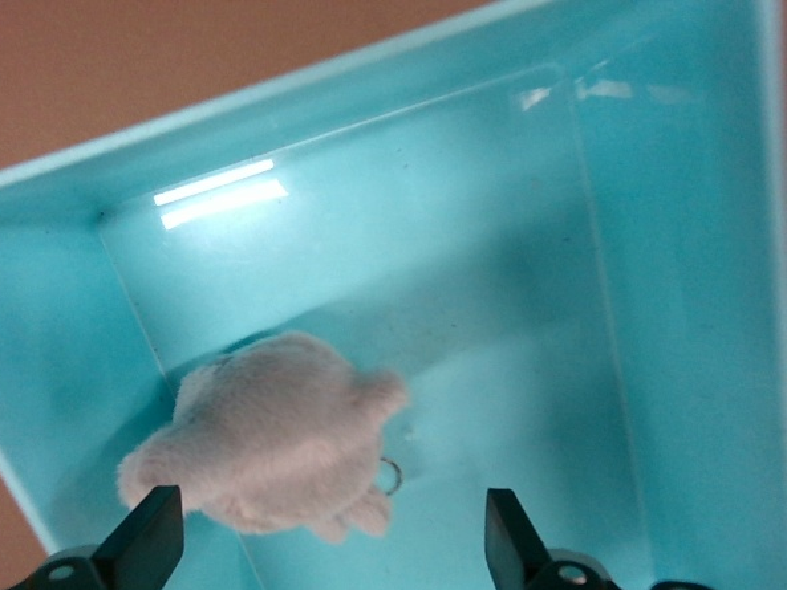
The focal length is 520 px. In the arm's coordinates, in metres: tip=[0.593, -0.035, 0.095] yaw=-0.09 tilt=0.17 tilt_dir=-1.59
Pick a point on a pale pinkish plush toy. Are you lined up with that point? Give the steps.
Pale pinkish plush toy: at (275, 436)
Spot straight below the gripper: (338, 465)
Offset right in the image ≈ -0.021 m
Offset up in the image ≈ 0.018 m
Image right, in the arm's axes = (cos(yaw), sin(yaw)) = (cos(-0.09), sin(-0.09)) = (0.996, -0.090)
Image up, in the arm's axes = (-sin(yaw), cos(yaw)) = (0.090, 0.996)
Move = offset right · image right + offset up · image up = -0.021 · (0.996, -0.090) + 0.018 · (0.090, 0.996) = (-0.019, 0.020) m
Goal = tip + move = (0.593, -0.035) + (-0.019, 0.020) = (0.574, -0.015) m
Distance to move = √((-0.019)² + 0.020²) = 0.028 m
Lined up (within 0.02 m)? 0.028 ≥ 0.02, so no
